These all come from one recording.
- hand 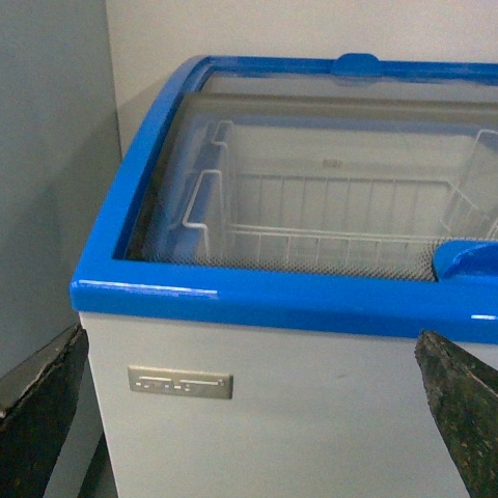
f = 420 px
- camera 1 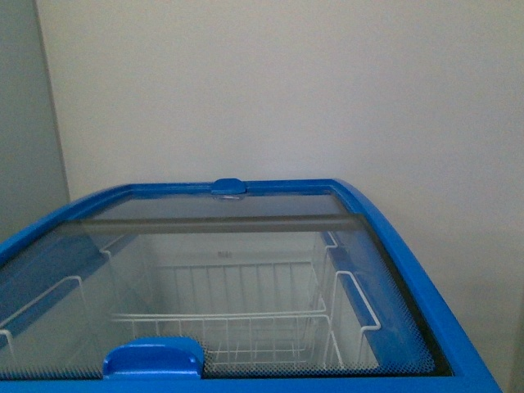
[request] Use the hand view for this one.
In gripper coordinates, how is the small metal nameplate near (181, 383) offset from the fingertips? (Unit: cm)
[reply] 3.1 cm left, 14.6 cm down, 12.2 cm forward.
